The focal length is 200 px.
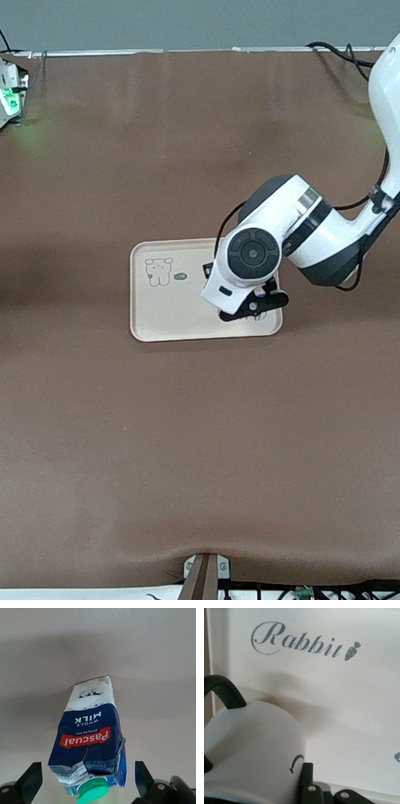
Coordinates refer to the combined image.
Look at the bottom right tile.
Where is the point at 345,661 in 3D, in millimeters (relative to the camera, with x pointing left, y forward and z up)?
(-36, 160, 36)

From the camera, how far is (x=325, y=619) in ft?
0.481

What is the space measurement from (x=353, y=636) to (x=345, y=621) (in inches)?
0.52

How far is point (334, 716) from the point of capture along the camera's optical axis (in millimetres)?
186

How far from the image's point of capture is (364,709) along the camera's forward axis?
179 millimetres

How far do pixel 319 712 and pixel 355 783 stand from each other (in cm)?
10.7

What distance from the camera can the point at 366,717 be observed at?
184mm

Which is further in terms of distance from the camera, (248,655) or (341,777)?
(341,777)

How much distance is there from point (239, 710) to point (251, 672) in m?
0.050

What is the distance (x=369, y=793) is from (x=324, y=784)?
5.9 centimetres

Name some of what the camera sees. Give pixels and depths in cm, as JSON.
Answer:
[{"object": "white cup", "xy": [244, 750], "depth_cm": 11.1}, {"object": "cream tray", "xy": [376, 699], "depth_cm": 17.3}]

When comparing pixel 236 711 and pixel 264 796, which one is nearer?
pixel 264 796

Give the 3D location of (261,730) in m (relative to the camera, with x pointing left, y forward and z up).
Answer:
(0.026, 0.127, -0.016)

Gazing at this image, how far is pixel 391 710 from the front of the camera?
0.580ft

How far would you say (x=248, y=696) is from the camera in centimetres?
18.8

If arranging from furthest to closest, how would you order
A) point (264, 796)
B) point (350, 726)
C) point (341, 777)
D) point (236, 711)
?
point (341, 777), point (350, 726), point (236, 711), point (264, 796)

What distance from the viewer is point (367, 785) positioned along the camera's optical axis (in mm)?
229

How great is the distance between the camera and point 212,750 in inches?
4.30
